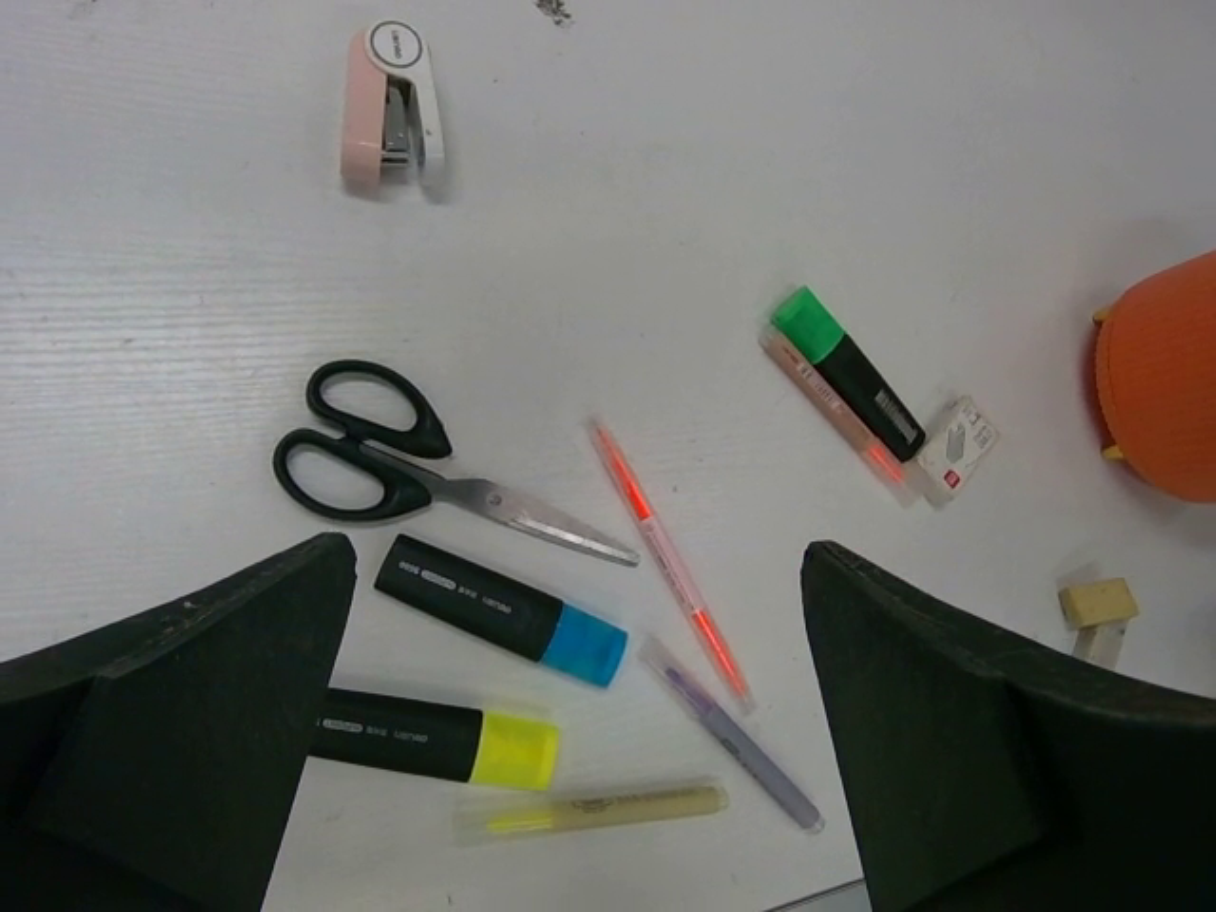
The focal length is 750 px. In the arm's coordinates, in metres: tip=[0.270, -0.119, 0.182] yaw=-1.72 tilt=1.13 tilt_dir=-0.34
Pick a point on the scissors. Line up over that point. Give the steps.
Scissors: at (411, 485)
Spot straight below the gripper: (440, 587)
Error right in the picture ≈ -0.013 m
Error up in the picture ≈ 0.040 m
Picture right, in the arm's axes = (cos(yaw), sin(yaw)) = (cos(-1.72), sin(-1.72)) = (-0.149, -0.989)
Picture up, in the arm's axes = (-sin(yaw), cos(yaw)) = (0.989, -0.149)
Move = error right × picture right + error up × picture up = -0.013 × (-0.149, -0.989) + 0.040 × (0.989, -0.149) = (0.041, 0.007) m
Goal = tip + move = (0.270, -0.119) + (0.041, 0.007) = (0.311, -0.112) m
Length of the move = √(0.041² + 0.007²) = 0.042 m
Lined up to begin with (within 0.02 m)? 0.042 ≥ 0.02, so no
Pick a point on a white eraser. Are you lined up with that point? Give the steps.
White eraser: at (964, 436)
Spot straight below the gripper: (440, 587)
Error right in the picture ≈ 0.269 m
Error up in the picture ≈ 0.085 m
Picture right, in the arm's axes = (cos(yaw), sin(yaw)) = (cos(-1.72), sin(-1.72)) = (-0.149, -0.989)
Picture up, in the arm's axes = (-sin(yaw), cos(yaw)) = (0.989, -0.149)
Move = error right × picture right + error up × picture up = 0.269 × (-0.149, -0.989) + 0.085 × (0.989, -0.149) = (0.044, -0.279) m
Goal = tip + move = (0.270, -0.119) + (0.044, -0.279) = (0.314, -0.398) m
Length of the move = √(0.044² + (-0.279)²) = 0.282 m
Lined up (within 0.02 m)? 0.282 ≥ 0.02, so no
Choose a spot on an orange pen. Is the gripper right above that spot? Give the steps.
Orange pen: at (652, 531)
Spot straight below the gripper: (440, 587)
Error right in the picture ≈ 0.093 m
Error up in the picture ≈ 0.027 m
Picture right, in the arm's axes = (cos(yaw), sin(yaw)) = (cos(-1.72), sin(-1.72)) = (-0.149, -0.989)
Picture up, in the arm's axes = (-sin(yaw), cos(yaw)) = (0.989, -0.149)
Move = error right × picture right + error up × picture up = 0.093 × (-0.149, -0.989) + 0.027 × (0.989, -0.149) = (0.013, -0.096) m
Goal = tip + move = (0.270, -0.119) + (0.013, -0.096) = (0.283, -0.215) m
Length of the move = √(0.013² + (-0.096)²) = 0.097 m
Lined up (within 0.02 m)? 0.097 ≥ 0.02, so no
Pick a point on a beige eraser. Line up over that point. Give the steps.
Beige eraser: at (1095, 603)
Spot straight below the gripper: (440, 587)
Error right in the picture ≈ 0.358 m
Error up in the picture ≈ -0.002 m
Picture right, in the arm's axes = (cos(yaw), sin(yaw)) = (cos(-1.72), sin(-1.72)) = (-0.149, -0.989)
Picture up, in the arm's axes = (-sin(yaw), cos(yaw)) = (0.989, -0.149)
Move = error right × picture right + error up × picture up = 0.358 × (-0.149, -0.989) + (-0.002) × (0.989, -0.149) = (-0.055, -0.354) m
Goal = tip + move = (0.270, -0.119) + (-0.055, -0.354) = (0.215, -0.473) m
Length of the move = √((-0.055)² + (-0.354)²) = 0.358 m
Lined up to begin with (within 0.02 m)? 0.358 ≥ 0.02, so no
